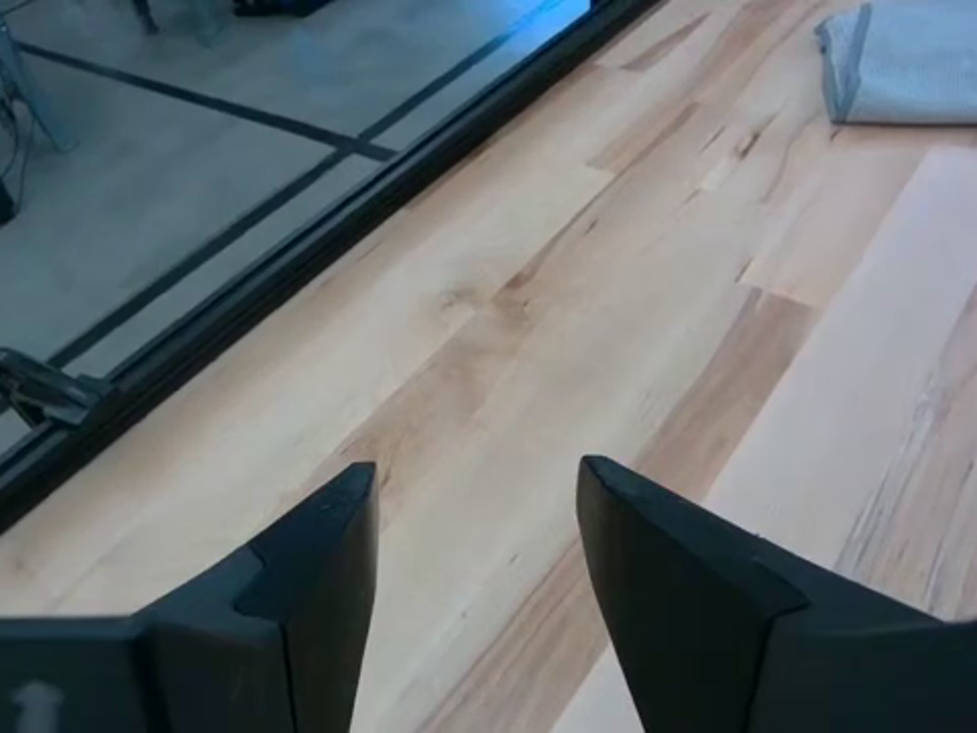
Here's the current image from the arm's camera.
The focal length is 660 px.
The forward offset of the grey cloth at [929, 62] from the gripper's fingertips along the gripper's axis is 0.316 meters.
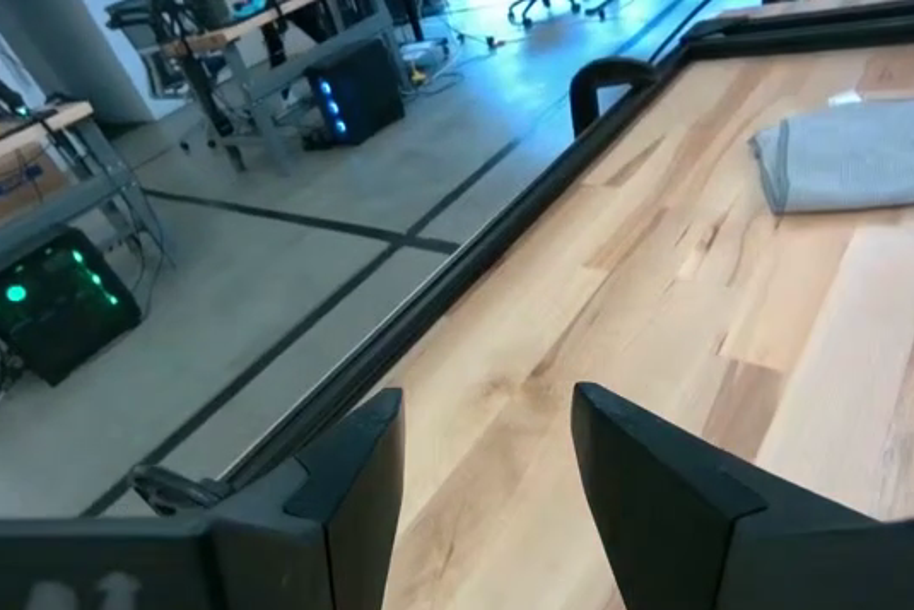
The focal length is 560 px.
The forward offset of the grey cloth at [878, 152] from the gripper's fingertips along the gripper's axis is 0.318 meters.
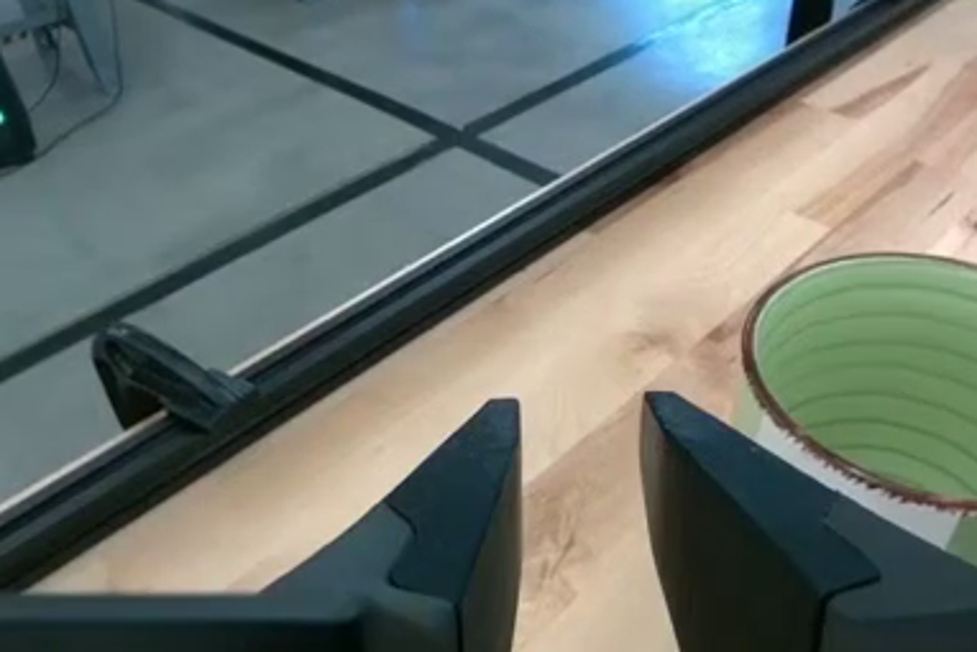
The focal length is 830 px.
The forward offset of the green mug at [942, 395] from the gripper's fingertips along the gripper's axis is 0.112 meters.
